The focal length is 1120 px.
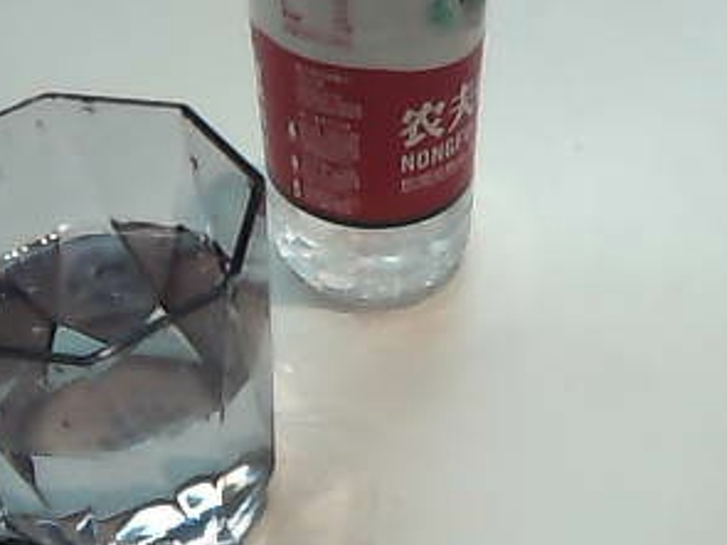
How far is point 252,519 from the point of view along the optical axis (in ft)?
0.97

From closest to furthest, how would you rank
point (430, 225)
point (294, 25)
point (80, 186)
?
point (80, 186), point (294, 25), point (430, 225)

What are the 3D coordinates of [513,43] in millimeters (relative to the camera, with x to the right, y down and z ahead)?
(60, -90, 456)

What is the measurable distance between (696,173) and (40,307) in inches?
9.29

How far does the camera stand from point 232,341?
0.24m

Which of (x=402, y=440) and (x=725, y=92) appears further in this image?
(x=725, y=92)

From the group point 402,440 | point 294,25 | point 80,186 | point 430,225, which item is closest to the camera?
point 80,186

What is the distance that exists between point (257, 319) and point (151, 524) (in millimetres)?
61

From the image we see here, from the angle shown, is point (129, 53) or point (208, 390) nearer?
point (208, 390)

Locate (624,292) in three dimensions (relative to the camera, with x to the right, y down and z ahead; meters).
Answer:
(0.084, 0.006, 0.358)

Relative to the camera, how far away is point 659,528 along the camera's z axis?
29.6 cm

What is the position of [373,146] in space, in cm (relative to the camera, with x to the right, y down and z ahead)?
(0.3, -3.5, 31.9)

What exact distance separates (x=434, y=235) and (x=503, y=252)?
3.3 centimetres

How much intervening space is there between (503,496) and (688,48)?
0.23m

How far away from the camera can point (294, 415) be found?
32.5cm

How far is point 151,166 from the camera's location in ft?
0.88

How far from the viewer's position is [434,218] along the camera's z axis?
34.4cm

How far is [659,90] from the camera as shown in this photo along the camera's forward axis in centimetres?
43.2

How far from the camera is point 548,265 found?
36.8 centimetres

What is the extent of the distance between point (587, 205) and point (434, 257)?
0.07 metres

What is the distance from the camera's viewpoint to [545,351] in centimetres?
34.2

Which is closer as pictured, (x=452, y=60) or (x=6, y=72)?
(x=452, y=60)

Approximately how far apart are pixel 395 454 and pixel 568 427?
0.168 ft
